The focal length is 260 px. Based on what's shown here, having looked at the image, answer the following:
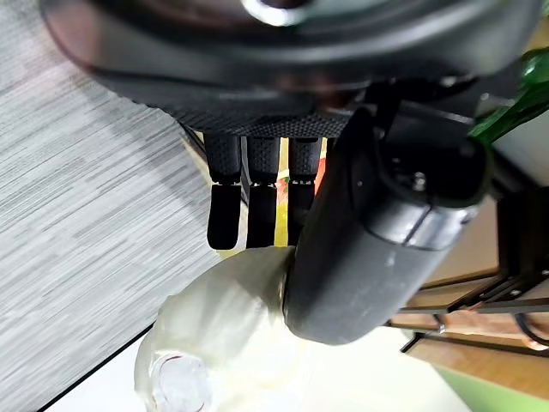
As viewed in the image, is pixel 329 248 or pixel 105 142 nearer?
pixel 329 248

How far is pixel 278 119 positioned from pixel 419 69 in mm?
43

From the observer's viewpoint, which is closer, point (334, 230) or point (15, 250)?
point (334, 230)

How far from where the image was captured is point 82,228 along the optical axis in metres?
1.060

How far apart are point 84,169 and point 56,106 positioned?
0.231m

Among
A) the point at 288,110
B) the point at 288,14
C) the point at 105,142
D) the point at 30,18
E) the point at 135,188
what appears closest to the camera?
the point at 288,14

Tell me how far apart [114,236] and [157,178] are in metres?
0.370

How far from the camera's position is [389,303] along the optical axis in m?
0.071

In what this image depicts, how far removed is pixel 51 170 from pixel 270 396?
103.5 centimetres

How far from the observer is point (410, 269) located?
60 mm

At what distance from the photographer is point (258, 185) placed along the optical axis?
0.515ft

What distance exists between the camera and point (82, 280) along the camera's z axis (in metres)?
1.311

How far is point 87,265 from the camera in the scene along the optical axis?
4.113 feet

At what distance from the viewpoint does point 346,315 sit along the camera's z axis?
0.257 feet

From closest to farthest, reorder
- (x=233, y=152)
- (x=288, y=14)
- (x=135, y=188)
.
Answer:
1. (x=288, y=14)
2. (x=233, y=152)
3. (x=135, y=188)

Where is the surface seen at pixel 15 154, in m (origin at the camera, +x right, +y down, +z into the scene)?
(-0.757, -0.176, 0.711)

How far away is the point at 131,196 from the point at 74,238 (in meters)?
0.277

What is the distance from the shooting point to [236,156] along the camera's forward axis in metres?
0.133

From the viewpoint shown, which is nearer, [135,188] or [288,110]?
[288,110]

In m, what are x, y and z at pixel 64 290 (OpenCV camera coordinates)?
(-1.090, 0.353, 1.270)

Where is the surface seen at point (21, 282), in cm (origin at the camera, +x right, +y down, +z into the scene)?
(-107.4, 26.0, 103.9)

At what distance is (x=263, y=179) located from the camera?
15.4 centimetres

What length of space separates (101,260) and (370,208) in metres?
1.568
